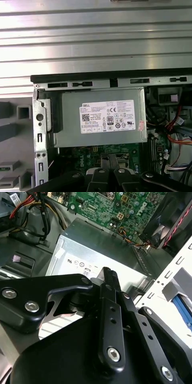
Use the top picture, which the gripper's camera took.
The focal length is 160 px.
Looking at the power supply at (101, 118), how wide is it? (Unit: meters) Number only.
0.076
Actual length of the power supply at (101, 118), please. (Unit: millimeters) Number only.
115
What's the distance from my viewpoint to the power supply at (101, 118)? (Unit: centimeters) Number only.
22.3
